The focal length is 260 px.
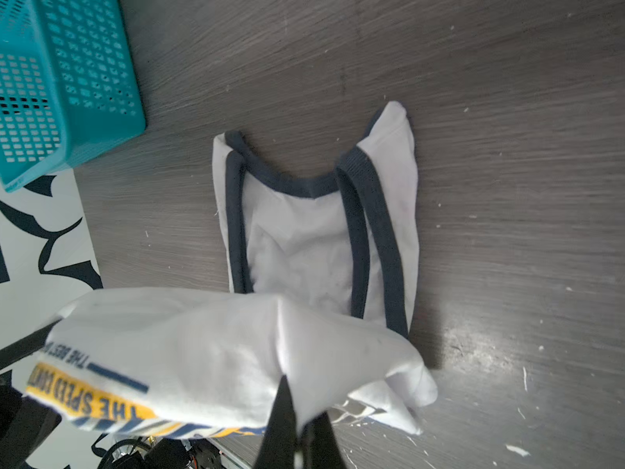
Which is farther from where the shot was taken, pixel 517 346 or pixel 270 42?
pixel 270 42

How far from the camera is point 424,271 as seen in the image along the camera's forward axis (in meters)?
0.206

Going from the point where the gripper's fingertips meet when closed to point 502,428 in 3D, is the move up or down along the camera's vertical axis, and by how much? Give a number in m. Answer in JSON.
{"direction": "down", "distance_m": 0.085}

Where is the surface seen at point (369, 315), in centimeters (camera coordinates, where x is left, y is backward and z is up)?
(-4.9, -22.8, -6.5)

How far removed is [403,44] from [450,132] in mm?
64

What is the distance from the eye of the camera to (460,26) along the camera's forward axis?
0.537ft

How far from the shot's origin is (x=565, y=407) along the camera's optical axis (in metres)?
0.179

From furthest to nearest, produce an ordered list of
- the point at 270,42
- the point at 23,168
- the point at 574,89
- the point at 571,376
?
the point at 23,168 → the point at 270,42 → the point at 571,376 → the point at 574,89

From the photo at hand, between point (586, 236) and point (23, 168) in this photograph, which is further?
point (23, 168)

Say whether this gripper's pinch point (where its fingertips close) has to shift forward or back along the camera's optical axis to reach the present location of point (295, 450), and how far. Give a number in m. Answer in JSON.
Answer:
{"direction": "back", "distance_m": 0.027}

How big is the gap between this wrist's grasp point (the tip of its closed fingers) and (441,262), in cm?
14.8

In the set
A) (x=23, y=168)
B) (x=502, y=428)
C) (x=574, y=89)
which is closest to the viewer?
(x=574, y=89)

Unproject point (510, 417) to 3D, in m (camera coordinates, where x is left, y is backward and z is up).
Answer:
(-0.145, -0.197, -0.126)

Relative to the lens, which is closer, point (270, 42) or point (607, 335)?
point (607, 335)

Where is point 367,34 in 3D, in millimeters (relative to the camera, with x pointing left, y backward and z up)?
(-39, -191, 135)

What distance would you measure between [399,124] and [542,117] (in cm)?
7.7

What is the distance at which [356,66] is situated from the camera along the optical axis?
199 millimetres

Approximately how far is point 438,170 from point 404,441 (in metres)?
0.231

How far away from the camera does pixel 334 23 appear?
0.200 m

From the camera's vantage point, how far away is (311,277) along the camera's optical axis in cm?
25.7

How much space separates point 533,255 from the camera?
170 millimetres

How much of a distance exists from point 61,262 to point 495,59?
2.632 feet

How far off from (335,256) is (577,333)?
0.537 feet

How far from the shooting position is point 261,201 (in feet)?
0.880

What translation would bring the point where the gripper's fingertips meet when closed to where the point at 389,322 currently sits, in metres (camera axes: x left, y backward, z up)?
(-0.065, -0.115, -0.014)

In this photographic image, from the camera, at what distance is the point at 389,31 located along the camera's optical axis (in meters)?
0.183

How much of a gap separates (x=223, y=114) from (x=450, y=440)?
0.357m
